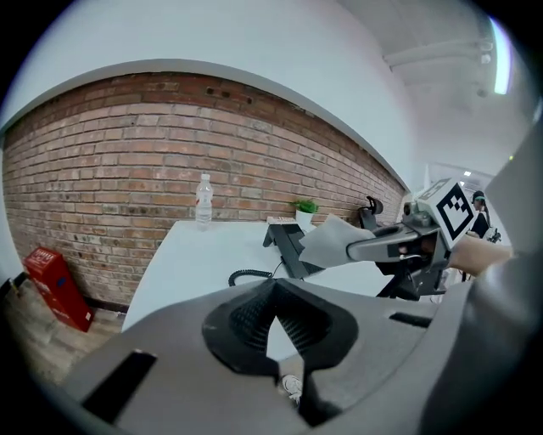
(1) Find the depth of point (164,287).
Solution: 0.204m
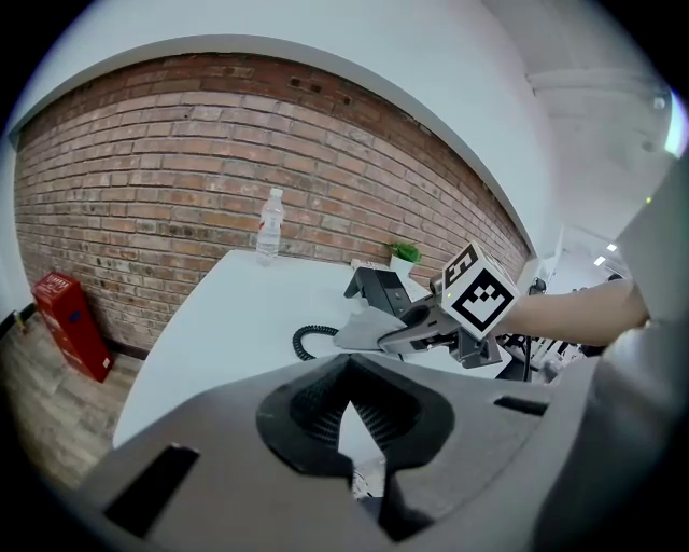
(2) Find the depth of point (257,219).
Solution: 0.512m
